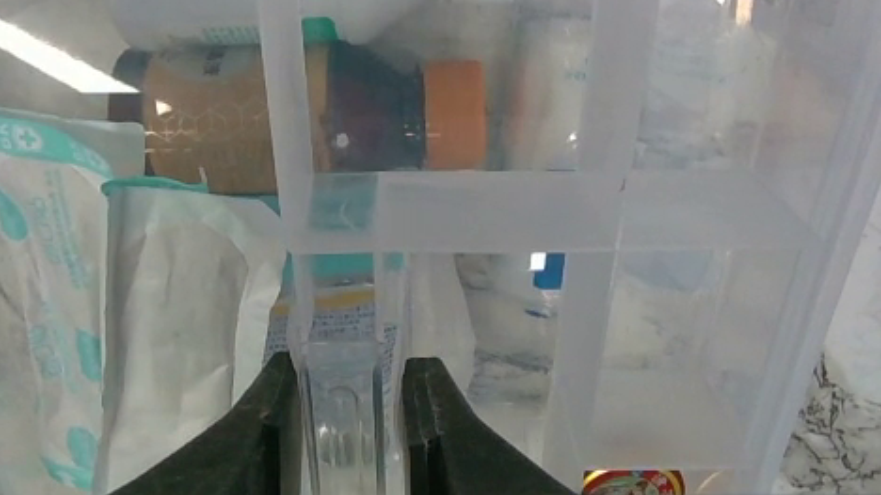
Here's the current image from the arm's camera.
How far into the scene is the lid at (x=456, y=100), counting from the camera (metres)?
0.208 m
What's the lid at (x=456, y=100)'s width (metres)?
0.017 m
